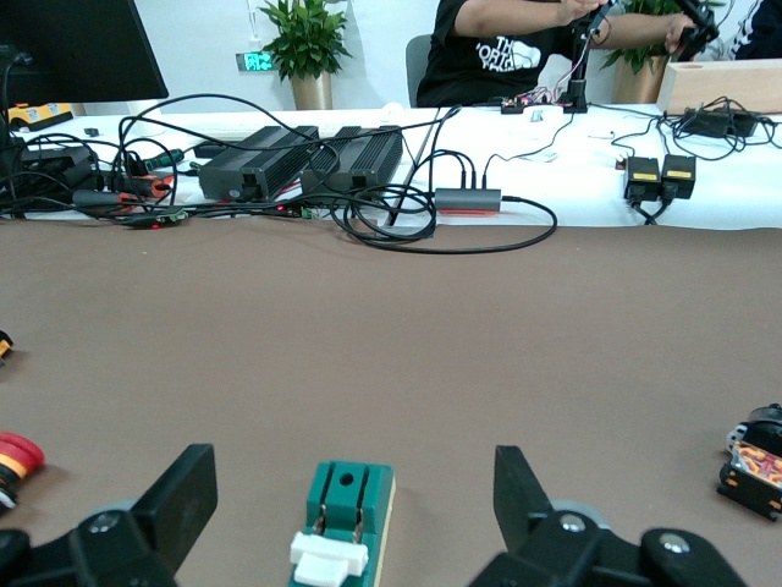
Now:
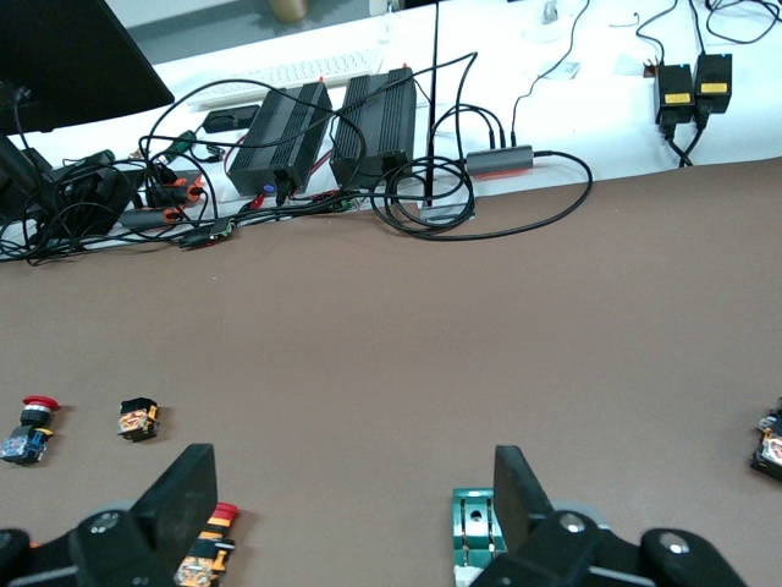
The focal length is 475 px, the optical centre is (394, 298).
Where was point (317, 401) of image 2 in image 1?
[204, 367]
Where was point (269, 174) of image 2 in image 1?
[238, 177]
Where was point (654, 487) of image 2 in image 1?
[593, 501]
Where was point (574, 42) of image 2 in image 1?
[555, 141]
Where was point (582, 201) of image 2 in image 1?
[545, 237]
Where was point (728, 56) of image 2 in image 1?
[692, 158]
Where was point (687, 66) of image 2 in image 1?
[655, 159]
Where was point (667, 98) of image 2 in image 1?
[635, 175]
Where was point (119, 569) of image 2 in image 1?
on the gripper
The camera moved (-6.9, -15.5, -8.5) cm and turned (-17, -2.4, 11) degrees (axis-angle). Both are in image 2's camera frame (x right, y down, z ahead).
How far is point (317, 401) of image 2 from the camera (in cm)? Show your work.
Match in image 1: (204, 367)
Lens distortion: small
Without the rotation = (204, 367) rotated by (17, 2.4, -11) degrees = (231, 258)
Shift in y = 258 - 401 = -143 px
Pixels from centre = 258 - 298 = -40 px
Depth = (focal length · move down - pixels from centre · move ahead) / shift = (475 · (-15.5) - (-40) · (-8.5)) / (-143) = (-7362.5 - 340) / (-143) = -7702.5 / (-143) = 53.9 cm
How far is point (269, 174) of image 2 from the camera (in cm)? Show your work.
Match in image 1: (238, 177)
Lens distortion: small
Without the rotation = (238, 177) rotated by (17, 2.4, -11) degrees = (206, 49)
Shift in y = 49 - 174 = -125 px
Pixels from centre = 49 - 298 = -249 px
Depth = (focal length · move down - pixels from centre · move ahead) / shift = (475 · (-15.5) - (-249) · (-8.5)) / (-125) = (-7362.5 - 2116.5) / (-125) = -9479 / (-125) = 75.8 cm
